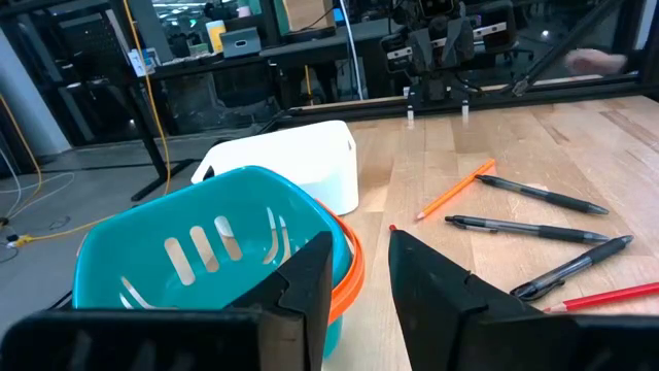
the black pen near (580, 205) left-right relation to gripper: Right.
the orange pencil near (445, 197) left-right relation to gripper: Right.
fingertip offset to the teal basket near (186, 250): 165 millimetres to the left; 126 millimetres down; 211 millimetres forward.
